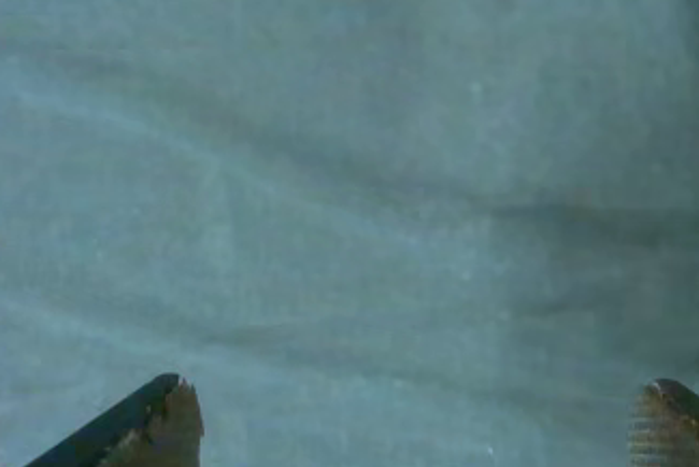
<question>Please report the distance between the fingertips and the dark fabric near (403, 100). Use mm. Leave out the unit.</question>
<answer>144</answer>
